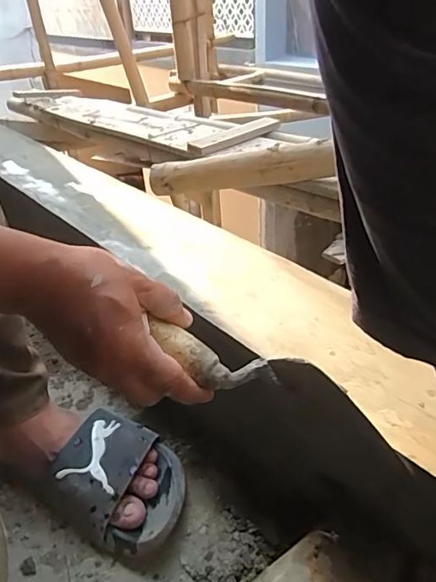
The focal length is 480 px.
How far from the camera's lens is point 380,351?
1.284 feet

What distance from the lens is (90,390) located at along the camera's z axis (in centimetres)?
66.6

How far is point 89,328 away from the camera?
0.31 metres

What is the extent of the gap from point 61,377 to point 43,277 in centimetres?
44.2

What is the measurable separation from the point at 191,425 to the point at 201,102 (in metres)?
1.85

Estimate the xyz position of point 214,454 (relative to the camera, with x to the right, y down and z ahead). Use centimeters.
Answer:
(-0.4, 18.3, 53.8)

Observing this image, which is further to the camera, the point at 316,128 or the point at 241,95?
the point at 241,95

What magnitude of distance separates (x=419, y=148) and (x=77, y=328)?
0.733ft

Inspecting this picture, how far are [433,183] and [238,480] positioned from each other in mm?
405

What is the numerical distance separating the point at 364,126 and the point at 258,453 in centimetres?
37.6

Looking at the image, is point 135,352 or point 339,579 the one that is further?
point 339,579

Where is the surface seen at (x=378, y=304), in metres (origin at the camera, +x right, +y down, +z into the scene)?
(0.088, 0.008, 0.265)

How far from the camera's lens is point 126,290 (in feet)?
1.07

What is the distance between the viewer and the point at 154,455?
538 millimetres

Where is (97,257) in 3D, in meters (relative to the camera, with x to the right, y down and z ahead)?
(-0.082, -0.023, 0.326)

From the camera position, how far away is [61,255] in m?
0.31

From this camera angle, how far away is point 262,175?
0.88 metres

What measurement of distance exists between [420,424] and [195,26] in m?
2.00

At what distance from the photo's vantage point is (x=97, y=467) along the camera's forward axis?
1.652ft

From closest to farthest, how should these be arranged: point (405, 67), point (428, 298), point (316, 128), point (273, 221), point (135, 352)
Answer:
point (405, 67) < point (428, 298) < point (135, 352) < point (273, 221) < point (316, 128)

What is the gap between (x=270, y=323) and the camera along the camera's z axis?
439 mm

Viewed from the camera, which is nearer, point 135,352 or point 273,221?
point 135,352

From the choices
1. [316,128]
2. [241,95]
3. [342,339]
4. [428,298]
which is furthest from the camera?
[241,95]
